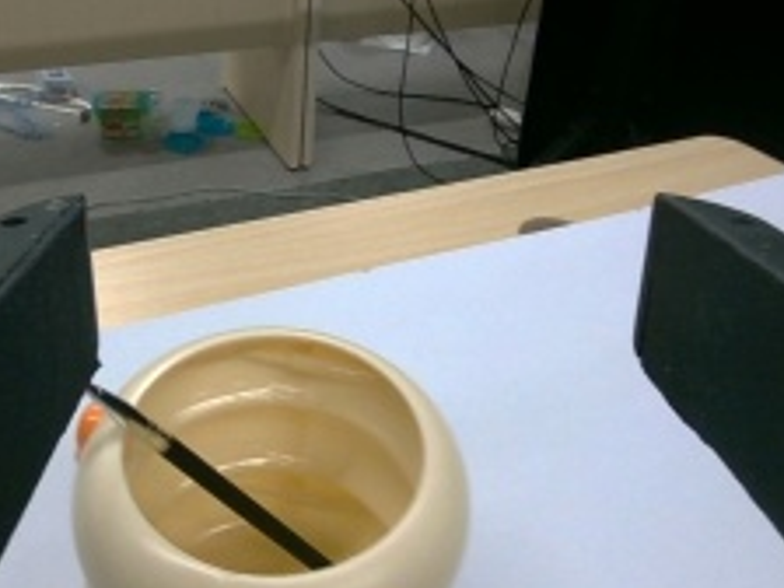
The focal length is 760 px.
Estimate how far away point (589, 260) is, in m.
0.444
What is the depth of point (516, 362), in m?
0.364
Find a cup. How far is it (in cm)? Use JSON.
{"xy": [299, 414], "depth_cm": 24.2}
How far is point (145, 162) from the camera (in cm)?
185.3
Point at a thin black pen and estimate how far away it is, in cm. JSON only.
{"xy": [187, 460], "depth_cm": 21.1}
